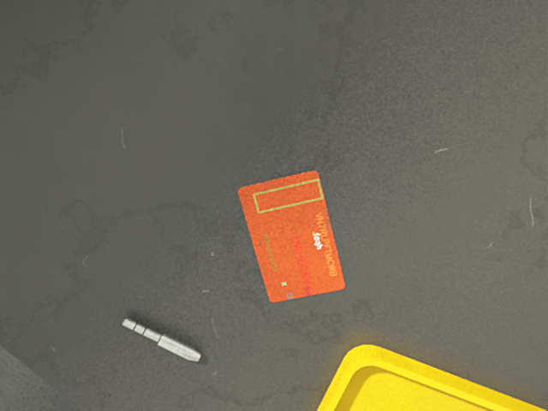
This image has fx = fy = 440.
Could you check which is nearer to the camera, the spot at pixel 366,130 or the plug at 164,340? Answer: The spot at pixel 366,130
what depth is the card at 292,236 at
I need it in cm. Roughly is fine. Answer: Around 29 centimeters
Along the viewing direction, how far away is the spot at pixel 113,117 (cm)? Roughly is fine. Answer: Around 28 centimeters
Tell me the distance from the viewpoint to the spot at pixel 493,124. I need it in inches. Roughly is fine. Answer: Around 10 inches
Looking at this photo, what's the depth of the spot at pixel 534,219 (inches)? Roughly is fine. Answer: Around 11 inches
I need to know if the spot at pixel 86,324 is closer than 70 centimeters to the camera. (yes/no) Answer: Yes
